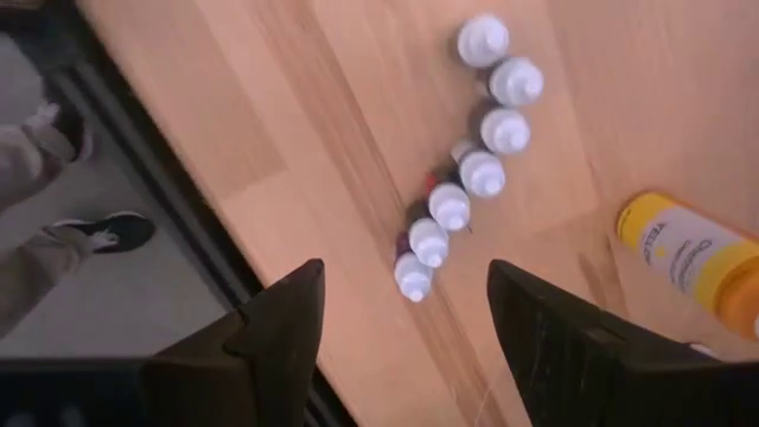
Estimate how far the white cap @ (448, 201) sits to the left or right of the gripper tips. right by 1.9 cm
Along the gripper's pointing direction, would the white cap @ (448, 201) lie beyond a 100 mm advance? nope
